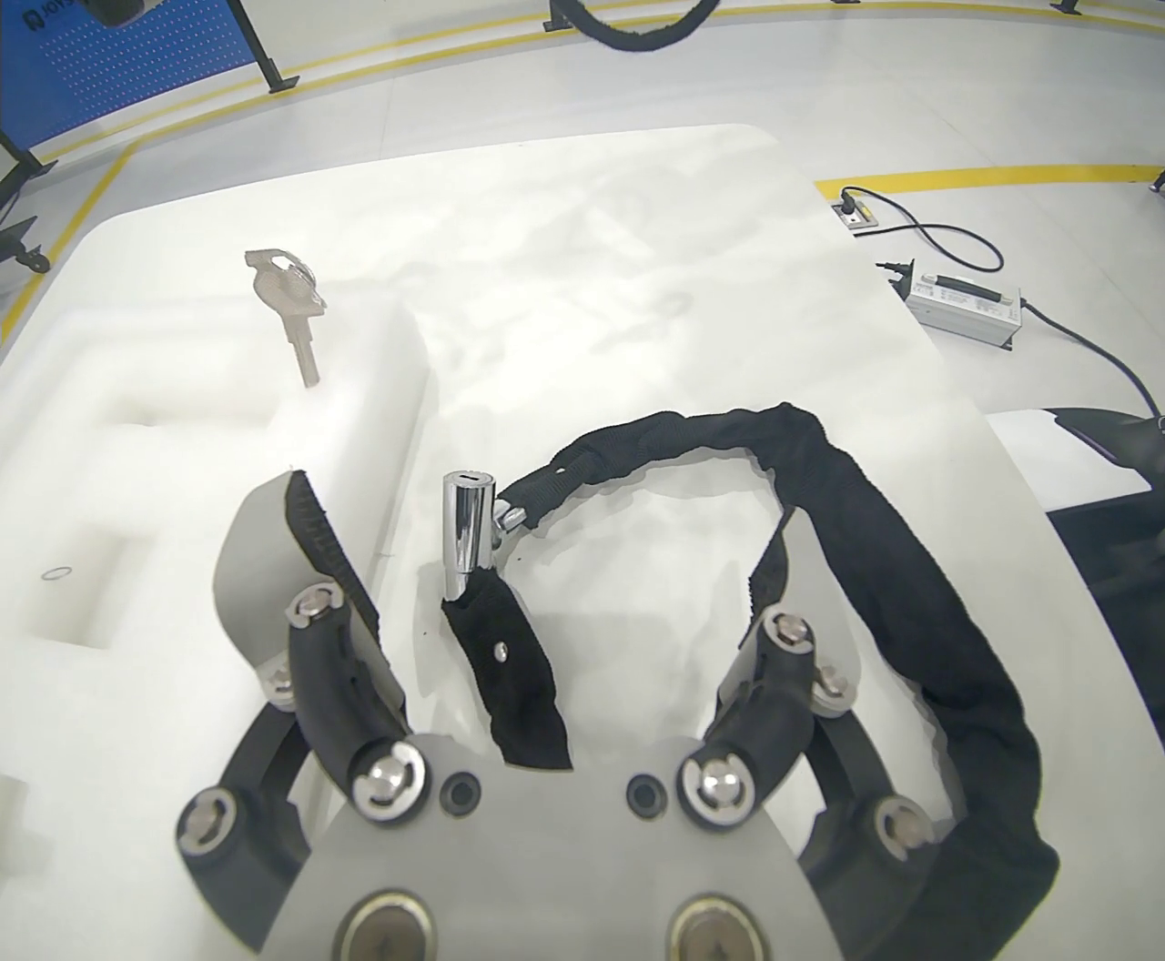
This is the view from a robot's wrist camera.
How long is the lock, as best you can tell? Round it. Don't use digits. four centimetres
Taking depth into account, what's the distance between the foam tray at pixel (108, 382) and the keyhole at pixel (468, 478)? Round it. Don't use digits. twenty-one centimetres
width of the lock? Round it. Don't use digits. two centimetres
